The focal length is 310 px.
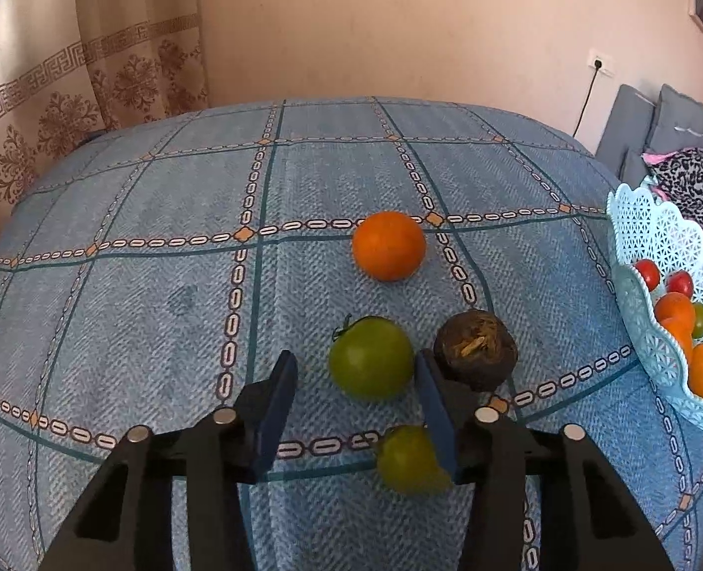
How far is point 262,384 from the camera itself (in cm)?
9.2

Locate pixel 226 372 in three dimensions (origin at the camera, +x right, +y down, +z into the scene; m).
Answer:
(-0.058, 0.041, 0.130)

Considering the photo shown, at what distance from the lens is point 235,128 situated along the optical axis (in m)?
0.286

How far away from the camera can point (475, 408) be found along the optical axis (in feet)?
0.256

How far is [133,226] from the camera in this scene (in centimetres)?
18.1

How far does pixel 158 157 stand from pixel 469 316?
308 mm

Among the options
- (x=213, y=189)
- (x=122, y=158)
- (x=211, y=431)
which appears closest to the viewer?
(x=211, y=431)

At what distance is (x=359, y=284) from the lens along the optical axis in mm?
165

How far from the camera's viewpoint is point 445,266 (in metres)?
0.176

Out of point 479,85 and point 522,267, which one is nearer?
point 522,267

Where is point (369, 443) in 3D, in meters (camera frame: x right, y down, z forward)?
(0.007, 0.066, 0.115)

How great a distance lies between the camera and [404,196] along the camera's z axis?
212 millimetres

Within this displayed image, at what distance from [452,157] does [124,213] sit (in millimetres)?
290

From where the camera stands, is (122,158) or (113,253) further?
(122,158)

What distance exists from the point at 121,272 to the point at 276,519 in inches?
6.64

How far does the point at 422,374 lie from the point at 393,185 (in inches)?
6.16

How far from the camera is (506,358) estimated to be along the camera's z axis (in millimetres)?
120

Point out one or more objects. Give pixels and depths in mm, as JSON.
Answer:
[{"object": "dark round fruit", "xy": [476, 348], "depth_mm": 120}, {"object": "blue-checked table", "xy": [160, 299], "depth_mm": 150}]
